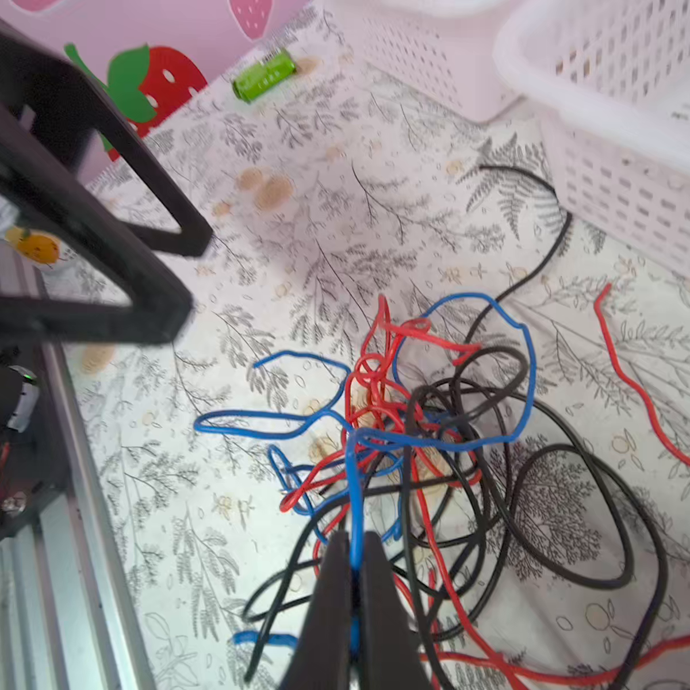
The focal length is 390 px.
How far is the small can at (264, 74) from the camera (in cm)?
42.5
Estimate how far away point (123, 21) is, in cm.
46.2
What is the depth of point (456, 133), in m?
0.320
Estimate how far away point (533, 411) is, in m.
0.209
